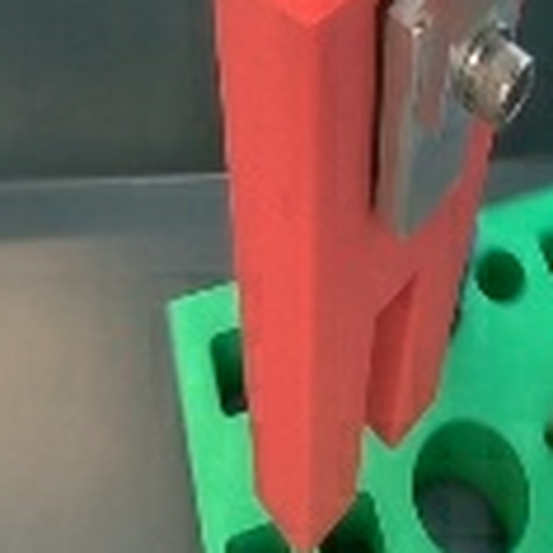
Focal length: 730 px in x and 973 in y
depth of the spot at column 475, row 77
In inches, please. 4.6 inches
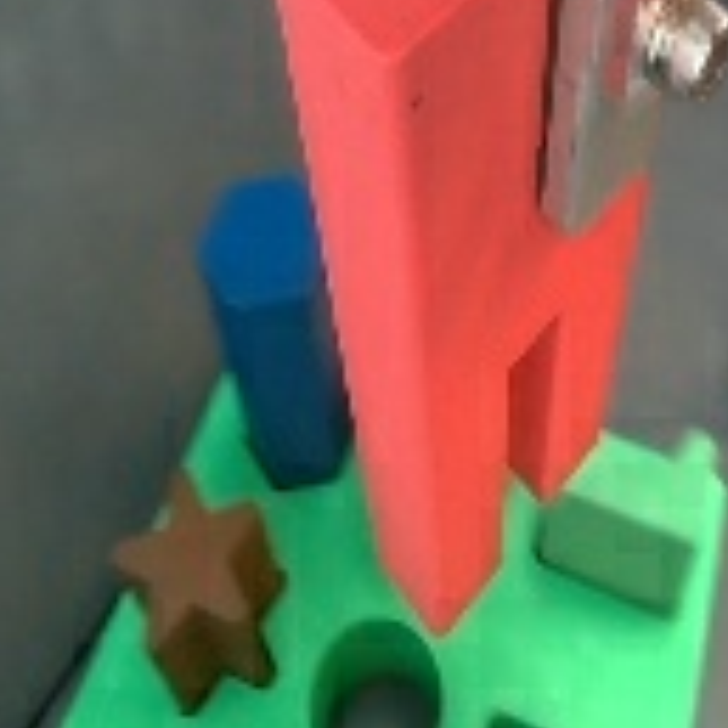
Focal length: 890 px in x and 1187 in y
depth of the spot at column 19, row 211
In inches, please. 16.2 inches
